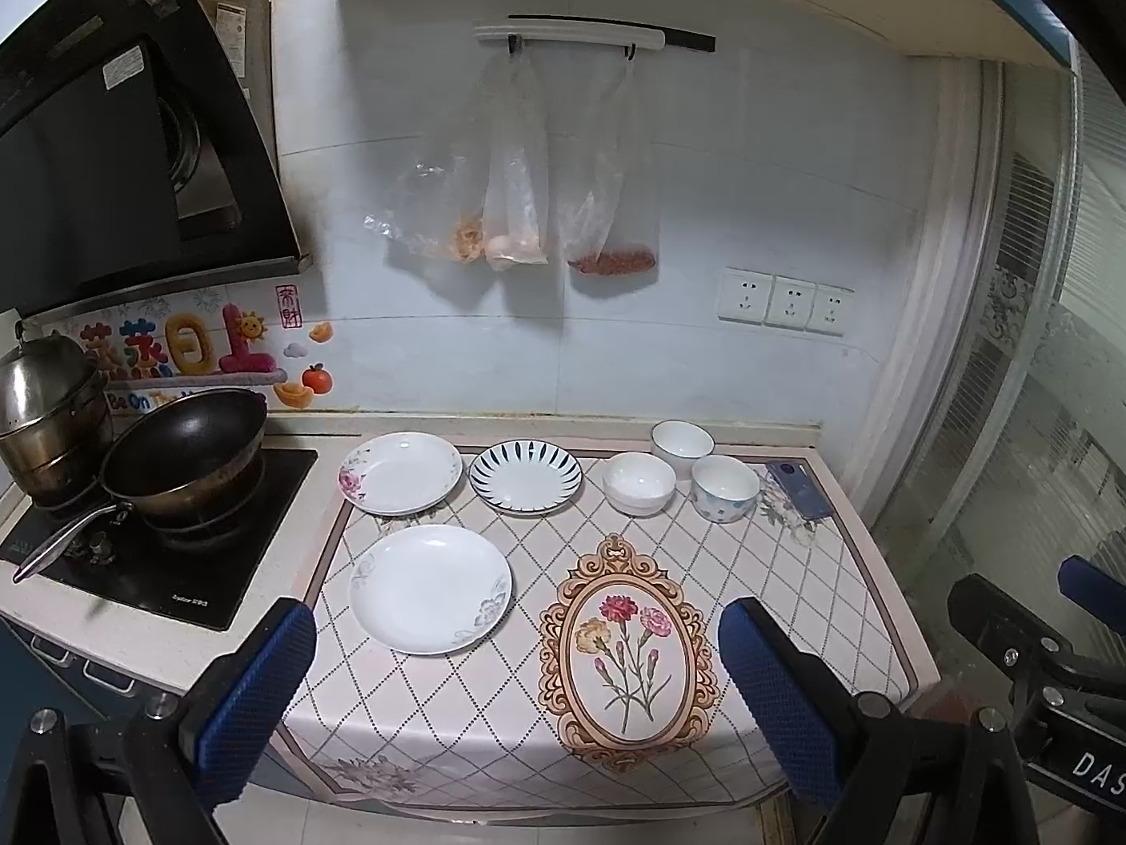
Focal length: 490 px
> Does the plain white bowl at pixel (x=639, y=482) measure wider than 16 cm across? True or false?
False.
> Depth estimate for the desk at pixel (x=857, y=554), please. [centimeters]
About 65.8 cm.
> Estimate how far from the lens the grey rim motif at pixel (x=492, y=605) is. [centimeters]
About 60.4 cm.
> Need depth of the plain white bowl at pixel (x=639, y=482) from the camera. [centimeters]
About 76.3 cm.
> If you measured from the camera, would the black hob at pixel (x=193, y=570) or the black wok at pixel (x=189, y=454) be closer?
The black hob.
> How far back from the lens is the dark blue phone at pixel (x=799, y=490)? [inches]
About 30.8 in.
